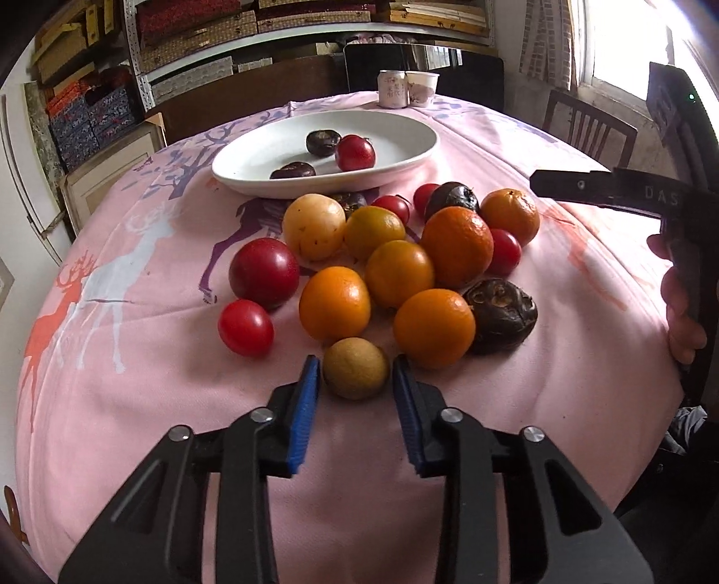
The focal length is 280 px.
Point (431, 485) lies at roughly 9 cm from the camera.
Point (517, 215) lies at roughly 16 cm from the camera.
Point (348, 531) lies at roughly 8 cm from the camera.
Point (376, 59) lies at roughly 194 cm from the camera.
Point (427, 400) lies at roughly 9 cm from the camera.
Point (557, 365) lies at roughly 11 cm from the camera.
The distance from the camera to point (406, 384) comes out to 10 cm.
Point (406, 384) and point (557, 365) sit about 9 cm from each other.
